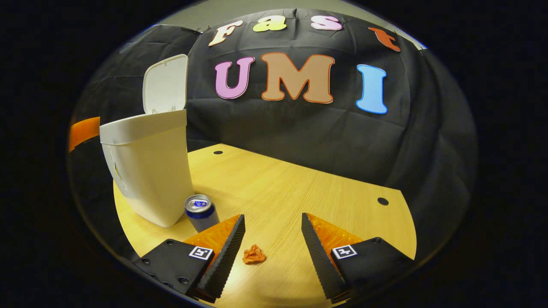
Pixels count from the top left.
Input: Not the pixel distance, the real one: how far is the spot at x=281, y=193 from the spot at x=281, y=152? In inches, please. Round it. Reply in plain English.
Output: The straight-line distance between the spot at x=281, y=193 and the spot at x=281, y=152 is 14 inches.
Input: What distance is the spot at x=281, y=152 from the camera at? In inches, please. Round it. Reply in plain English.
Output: The distance between the camera and the spot at x=281, y=152 comes out to 30 inches.
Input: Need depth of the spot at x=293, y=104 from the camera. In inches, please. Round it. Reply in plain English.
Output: From where the picture was taken, the spot at x=293, y=104 is about 25 inches away.
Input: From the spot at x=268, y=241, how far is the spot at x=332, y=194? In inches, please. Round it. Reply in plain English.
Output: The segment joining the spot at x=268, y=241 and the spot at x=332, y=194 has a length of 12 inches.
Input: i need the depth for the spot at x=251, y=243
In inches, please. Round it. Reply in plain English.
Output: In this image, the depth of the spot at x=251, y=243 is roughly 10 inches.
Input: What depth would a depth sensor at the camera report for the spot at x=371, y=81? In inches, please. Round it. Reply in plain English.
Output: The range from the camera to the spot at x=371, y=81 is 17 inches.
